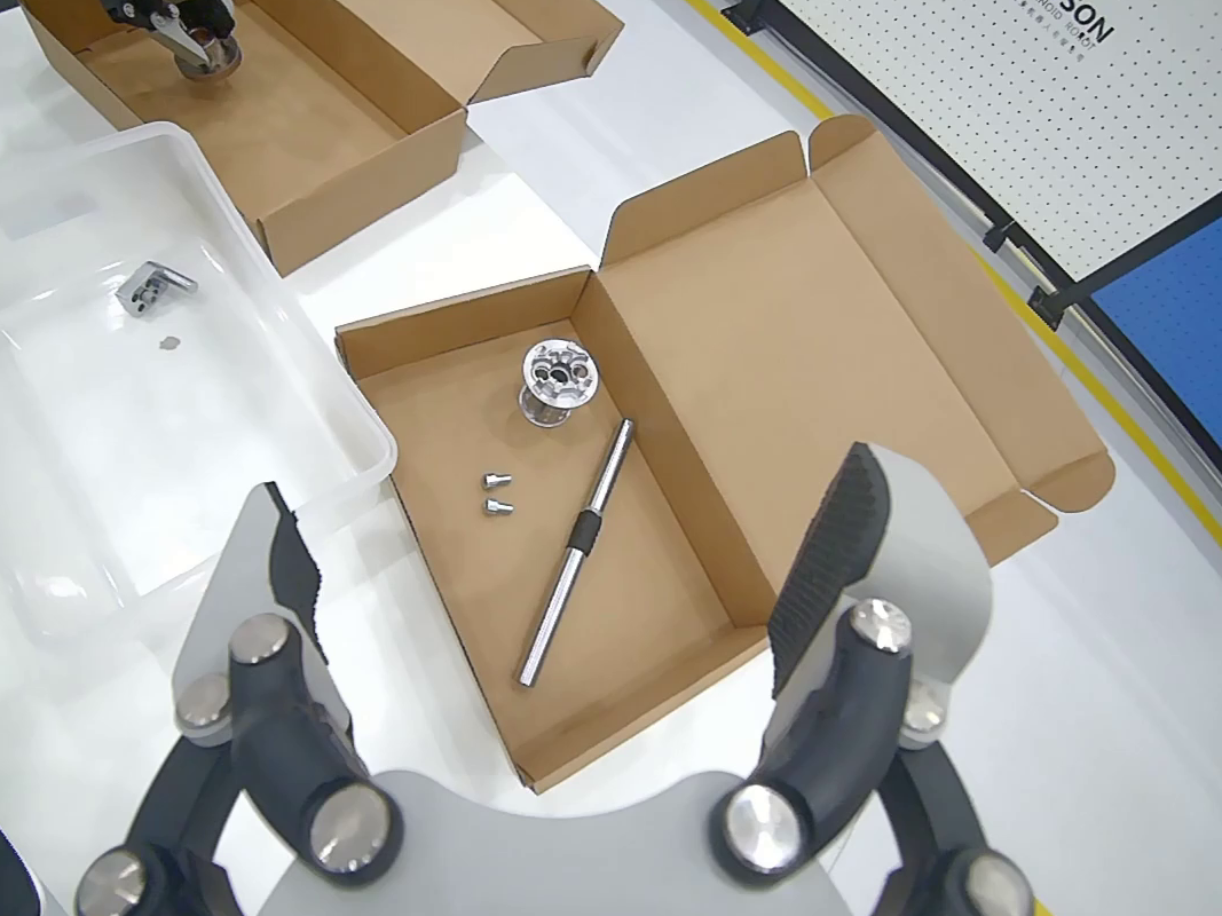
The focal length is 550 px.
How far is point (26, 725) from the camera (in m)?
0.295
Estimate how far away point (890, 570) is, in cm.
7.7
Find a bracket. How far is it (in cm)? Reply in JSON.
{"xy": [156, 286], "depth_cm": 40.4}
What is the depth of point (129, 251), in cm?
41.2
